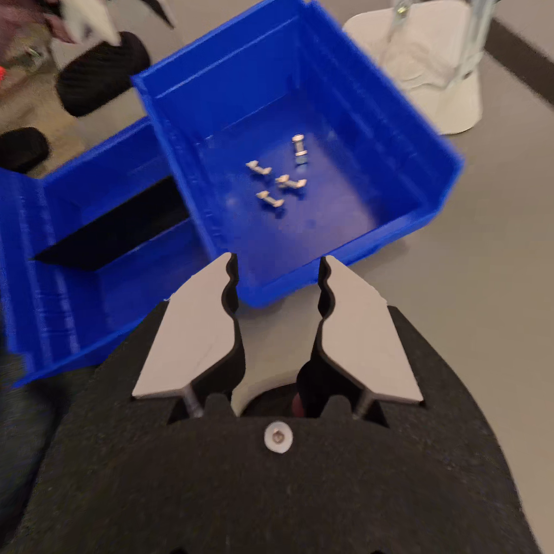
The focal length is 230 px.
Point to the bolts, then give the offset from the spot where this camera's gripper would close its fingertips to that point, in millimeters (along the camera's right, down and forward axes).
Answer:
(299, 146), offset (29, -165, 170)

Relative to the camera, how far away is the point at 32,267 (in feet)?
0.852

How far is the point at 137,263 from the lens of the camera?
32.6 cm

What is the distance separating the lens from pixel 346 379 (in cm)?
6.5

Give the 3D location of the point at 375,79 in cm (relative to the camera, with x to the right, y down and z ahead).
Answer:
(9.1, -18.3, 21.5)

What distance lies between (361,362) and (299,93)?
16.02 inches

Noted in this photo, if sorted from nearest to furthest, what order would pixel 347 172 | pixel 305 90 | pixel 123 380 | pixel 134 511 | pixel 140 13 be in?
pixel 134 511 → pixel 123 380 → pixel 347 172 → pixel 305 90 → pixel 140 13

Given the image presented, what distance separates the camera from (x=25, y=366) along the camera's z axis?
8.54 inches

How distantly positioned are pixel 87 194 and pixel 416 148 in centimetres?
44.2

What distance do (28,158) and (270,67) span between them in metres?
0.396

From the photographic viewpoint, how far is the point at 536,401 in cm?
21.6

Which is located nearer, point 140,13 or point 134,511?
point 134,511

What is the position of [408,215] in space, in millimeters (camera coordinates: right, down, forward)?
(125, -58, 221)

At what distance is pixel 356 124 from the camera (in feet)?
0.879

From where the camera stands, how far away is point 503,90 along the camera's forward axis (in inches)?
11.42

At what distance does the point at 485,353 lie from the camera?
0.761ft

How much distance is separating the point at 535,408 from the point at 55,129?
2437mm

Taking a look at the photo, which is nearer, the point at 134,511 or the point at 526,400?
the point at 134,511
